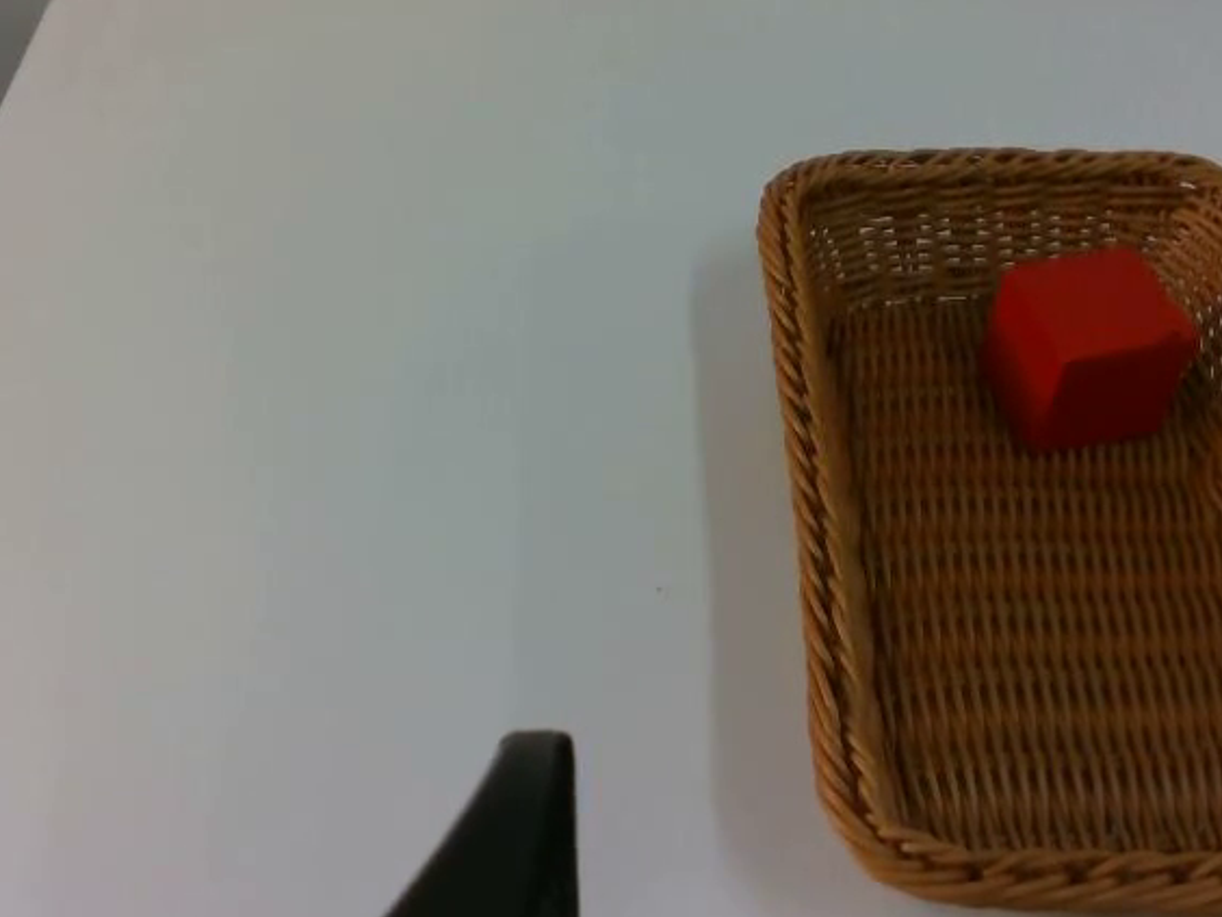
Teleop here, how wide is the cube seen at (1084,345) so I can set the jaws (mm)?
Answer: 74 mm
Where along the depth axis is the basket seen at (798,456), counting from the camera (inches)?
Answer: 16.9 in
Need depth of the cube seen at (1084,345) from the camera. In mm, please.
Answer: 451 mm
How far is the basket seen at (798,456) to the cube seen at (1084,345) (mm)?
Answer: 108 mm
